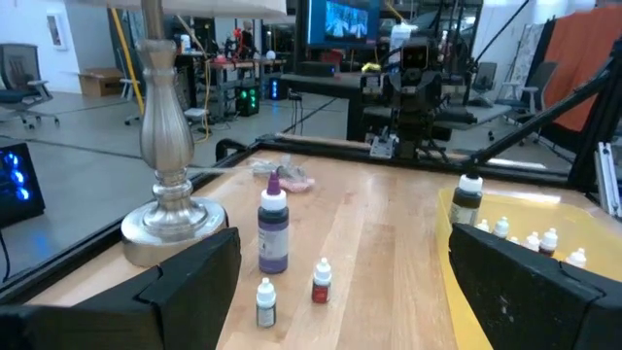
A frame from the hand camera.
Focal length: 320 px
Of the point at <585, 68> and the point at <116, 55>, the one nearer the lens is the point at <585, 68>.
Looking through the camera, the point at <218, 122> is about 3.9 m away.
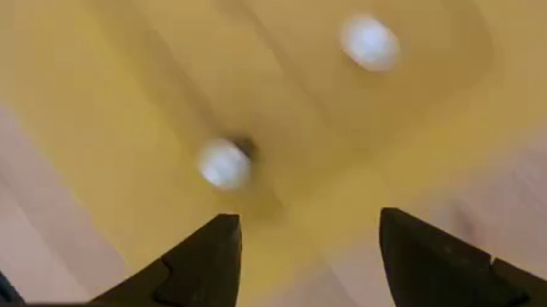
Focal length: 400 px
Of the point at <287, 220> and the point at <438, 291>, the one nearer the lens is the point at <438, 291>.
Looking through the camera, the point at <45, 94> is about 0.2 m away.
